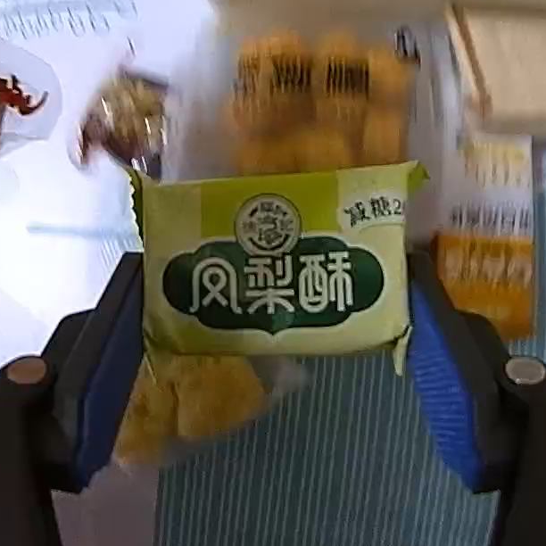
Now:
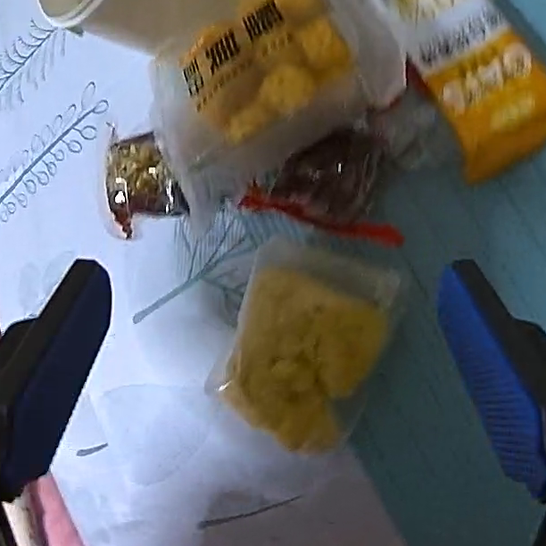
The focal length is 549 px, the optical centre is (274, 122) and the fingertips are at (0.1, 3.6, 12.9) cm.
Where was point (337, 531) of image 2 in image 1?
[99, 526]
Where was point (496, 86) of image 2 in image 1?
[490, 281]
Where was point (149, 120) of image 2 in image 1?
[172, 69]
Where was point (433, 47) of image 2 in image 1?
[464, 210]
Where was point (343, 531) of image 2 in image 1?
[105, 529]
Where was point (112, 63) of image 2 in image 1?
out of view
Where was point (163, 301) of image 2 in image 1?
[69, 233]
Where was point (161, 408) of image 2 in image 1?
[0, 317]
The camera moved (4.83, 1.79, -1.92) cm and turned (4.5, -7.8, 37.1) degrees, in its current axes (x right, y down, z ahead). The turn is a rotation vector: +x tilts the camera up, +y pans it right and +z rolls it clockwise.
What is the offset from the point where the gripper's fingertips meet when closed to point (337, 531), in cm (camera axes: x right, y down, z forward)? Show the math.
Same point in image 1: (99, 526)
Lens distortion: too large to triangulate
Estimated depth ≈ 19.9 cm
Right of the camera ≈ 2.9 cm
Down from the camera ≈ 18.8 cm
From the fingertips = (right, down, depth) - fingertips = (2.9, 18.8, 19.9) - (0.1, 3.6, 12.9) = (2.8, 15.2, 7.0) cm
Between the fingers? no
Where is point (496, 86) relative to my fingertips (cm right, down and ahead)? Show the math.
Same point in image 1: (490, 281)
Lens distortion: too large to triangulate
Estimated depth ≈ 19.7 cm
Right of the camera ≈ 8.5 cm
Down from the camera ≈ -1.3 cm
From the fingertips = (right, down, depth) - fingertips = (8.5, -1.3, 19.7) - (0.1, 3.6, 12.9) = (8.4, -4.9, 6.8) cm
Between the fingers? no
